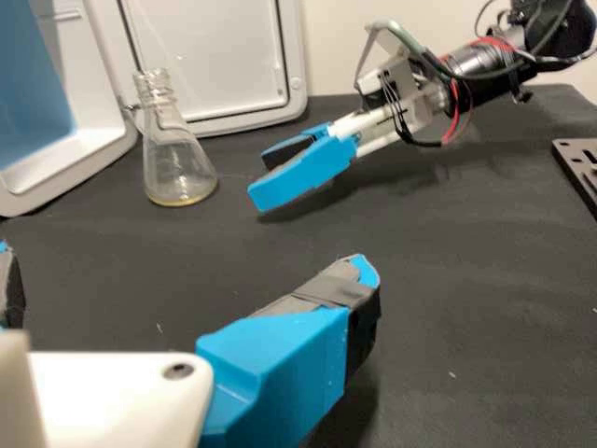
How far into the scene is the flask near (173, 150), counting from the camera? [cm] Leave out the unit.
44.3

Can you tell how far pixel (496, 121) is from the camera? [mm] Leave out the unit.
569

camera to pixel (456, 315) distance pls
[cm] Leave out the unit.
27.1

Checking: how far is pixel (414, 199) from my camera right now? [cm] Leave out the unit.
41.0

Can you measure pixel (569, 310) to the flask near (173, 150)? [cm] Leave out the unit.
37.4

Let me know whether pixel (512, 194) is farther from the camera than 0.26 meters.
Yep.

